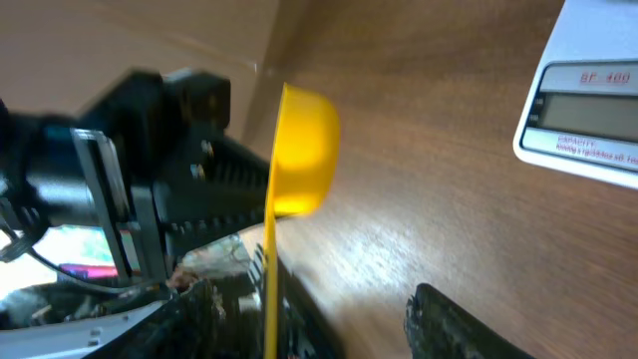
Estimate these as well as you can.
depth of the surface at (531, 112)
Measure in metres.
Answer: Approx. 0.213 m
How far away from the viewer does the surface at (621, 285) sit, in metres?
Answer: Approx. 0.172 m
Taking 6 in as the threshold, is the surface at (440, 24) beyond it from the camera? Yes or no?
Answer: Yes
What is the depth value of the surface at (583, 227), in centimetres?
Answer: Approx. 19.1 cm
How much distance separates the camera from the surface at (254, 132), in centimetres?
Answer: Approx. 79.4 cm
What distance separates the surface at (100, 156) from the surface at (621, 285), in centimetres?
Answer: Approx. 26.5 cm
